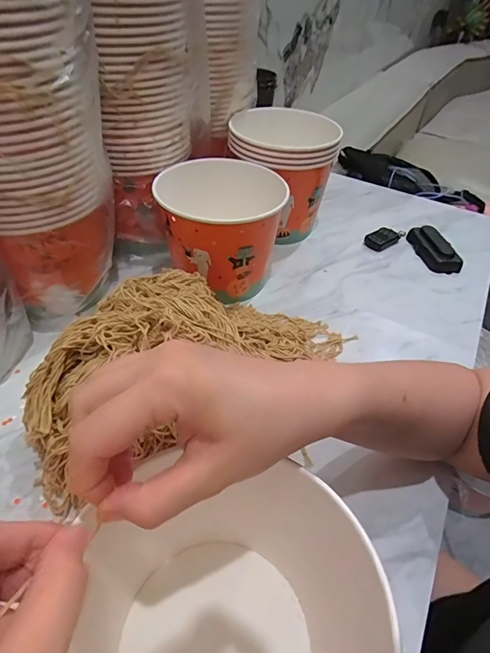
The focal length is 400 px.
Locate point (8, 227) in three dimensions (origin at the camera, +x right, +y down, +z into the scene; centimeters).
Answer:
(-22.7, -9.5, 38.3)

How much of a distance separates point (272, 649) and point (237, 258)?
36.3cm

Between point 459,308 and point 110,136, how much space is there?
49.6cm

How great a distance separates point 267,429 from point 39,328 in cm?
37.9

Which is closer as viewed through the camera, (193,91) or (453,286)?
(193,91)

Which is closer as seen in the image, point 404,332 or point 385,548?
point 385,548

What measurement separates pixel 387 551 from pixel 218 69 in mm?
602

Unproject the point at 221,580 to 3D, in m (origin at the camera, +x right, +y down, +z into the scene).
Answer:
(-0.018, 0.192, 0.303)

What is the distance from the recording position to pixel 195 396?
0.179 meters

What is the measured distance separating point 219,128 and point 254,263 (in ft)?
0.786

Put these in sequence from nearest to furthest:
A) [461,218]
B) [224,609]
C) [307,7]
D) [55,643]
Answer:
[55,643] < [224,609] < [461,218] < [307,7]

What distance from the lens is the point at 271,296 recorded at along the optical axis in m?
0.546

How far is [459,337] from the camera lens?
0.516 m

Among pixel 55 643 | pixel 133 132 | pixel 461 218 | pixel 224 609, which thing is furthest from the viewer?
pixel 461 218

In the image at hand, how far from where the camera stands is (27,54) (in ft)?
1.012

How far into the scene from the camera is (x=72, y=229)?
1.384ft

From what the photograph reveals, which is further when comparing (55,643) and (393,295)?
(393,295)

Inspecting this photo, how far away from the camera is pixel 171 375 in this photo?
0.179 m

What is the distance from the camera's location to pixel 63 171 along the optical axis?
0.380 meters

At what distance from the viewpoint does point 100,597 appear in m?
0.280

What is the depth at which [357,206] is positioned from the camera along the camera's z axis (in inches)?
29.10

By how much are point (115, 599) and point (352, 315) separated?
1.309 ft

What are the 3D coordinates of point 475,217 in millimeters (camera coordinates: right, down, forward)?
(419, -198, 728)
